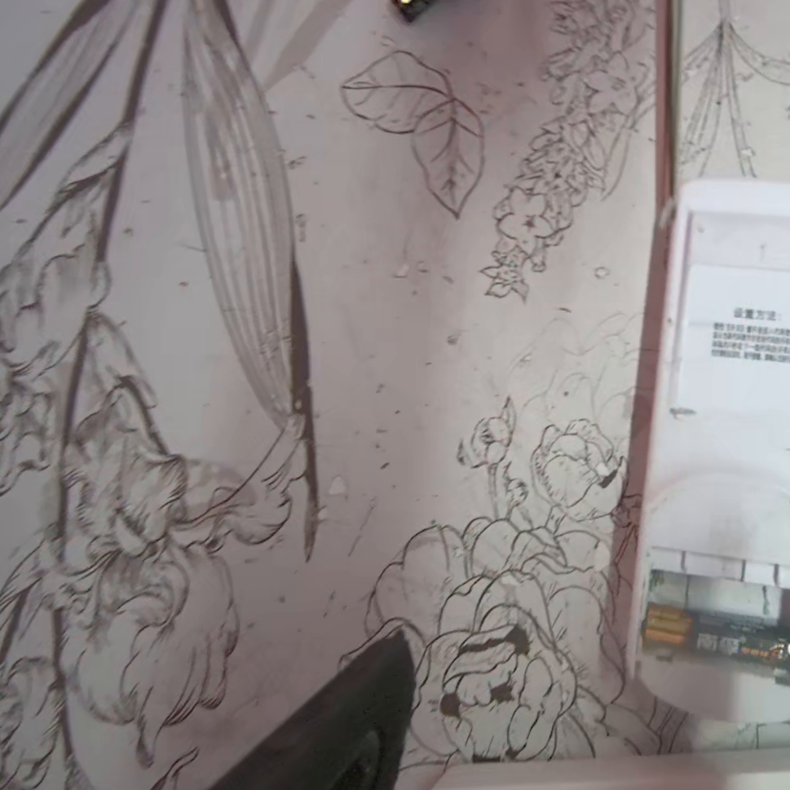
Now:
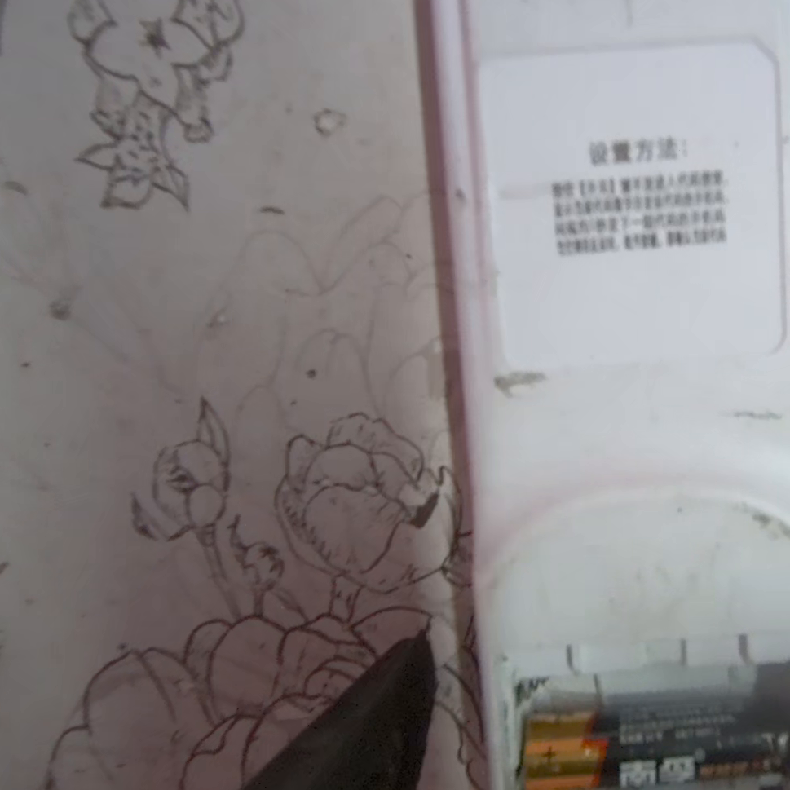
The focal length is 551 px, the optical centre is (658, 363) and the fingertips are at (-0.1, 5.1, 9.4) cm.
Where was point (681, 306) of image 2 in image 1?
[767, 390]
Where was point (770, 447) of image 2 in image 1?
out of view
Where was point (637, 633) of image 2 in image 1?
[721, 551]
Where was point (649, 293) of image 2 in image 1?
[753, 381]
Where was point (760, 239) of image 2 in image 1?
out of view
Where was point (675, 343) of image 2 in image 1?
[762, 408]
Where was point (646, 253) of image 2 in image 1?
[753, 361]
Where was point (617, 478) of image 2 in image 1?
[724, 467]
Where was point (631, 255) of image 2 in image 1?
[746, 361]
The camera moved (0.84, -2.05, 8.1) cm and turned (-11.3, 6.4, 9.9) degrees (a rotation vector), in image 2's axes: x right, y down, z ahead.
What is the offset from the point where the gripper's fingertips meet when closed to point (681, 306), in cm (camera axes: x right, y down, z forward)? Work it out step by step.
Match in image 1: (767, 390)
Lens distortion: small, but non-square pixels can throw off triangulation
Depth ≈ 8.2 cm
Right of the camera = (x - centre x) * depth / focal length = (681 - 658) * 8.2 / 551 = 0.3 cm
Down from the camera = (y - centre y) * depth / focal length = (306 - 363) * 8.2 / 551 = -0.8 cm
Offset = (right, down, depth) - fingertips = (0.3, -0.8, 8.2) - (-0.1, 5.1, 9.4) = (0.4, -5.9, -1.2) cm
Between the fingers? no
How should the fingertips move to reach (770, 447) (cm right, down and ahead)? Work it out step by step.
Match in image 1: out of view, so can't triangulate
Depth ≈ 8.3 cm
Right of the camera = (x - centre x) * depth / focal length = (770 - 658) * 8.3 / 551 = 1.7 cm
Down from the camera = (y - centre y) * depth / focal length = (447 - 363) * 8.3 / 551 = 1.3 cm
Offset = (right, down, depth) - fingertips = (1.7, 1.3, 8.3) - (-0.1, 5.1, 9.4) = (1.8, -3.8, -1.1) cm
Between the fingers? no
